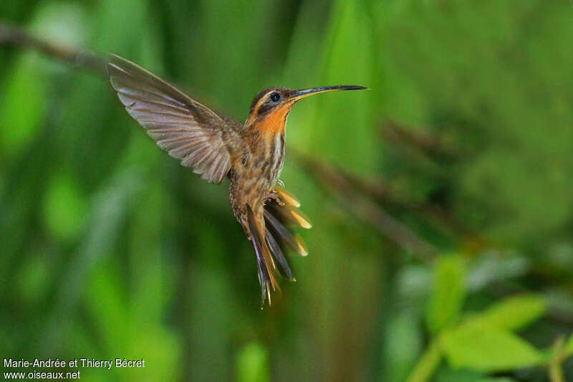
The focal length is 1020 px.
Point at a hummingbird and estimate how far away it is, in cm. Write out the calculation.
Location: (227, 155)
Endpoints: (113, 54), (306, 252)
Size in pixels = sqrt((306 - 113)^2 + (252 - 54)^2) = 277 px
Physical size ≈ 12.3 cm
Distance = focal length * physical size / size in pixels = 1020 * 12.3 / 277 = 45.3 cm
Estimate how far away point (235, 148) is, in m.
0.466
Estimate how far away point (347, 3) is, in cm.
65.3
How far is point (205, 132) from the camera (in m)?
0.473
